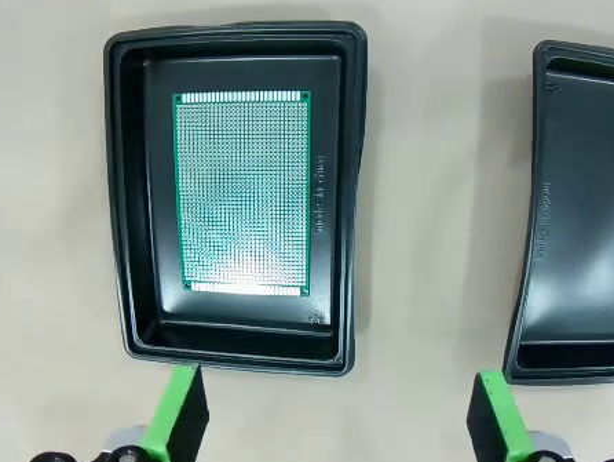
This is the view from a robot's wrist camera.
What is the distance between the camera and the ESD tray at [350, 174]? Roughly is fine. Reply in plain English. Somewhere near 245 millimetres.
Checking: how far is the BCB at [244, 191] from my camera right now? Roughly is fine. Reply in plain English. About 281 millimetres.
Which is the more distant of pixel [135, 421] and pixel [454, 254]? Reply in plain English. Pixel [135, 421].
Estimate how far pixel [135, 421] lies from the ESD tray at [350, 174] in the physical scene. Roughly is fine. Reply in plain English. 246 millimetres
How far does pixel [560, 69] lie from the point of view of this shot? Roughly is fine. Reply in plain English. 234 millimetres from the camera.
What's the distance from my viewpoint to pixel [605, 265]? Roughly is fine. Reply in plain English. About 264 millimetres.
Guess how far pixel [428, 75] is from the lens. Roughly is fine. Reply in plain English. 253 millimetres from the camera.
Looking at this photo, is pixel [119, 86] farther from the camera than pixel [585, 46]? Yes
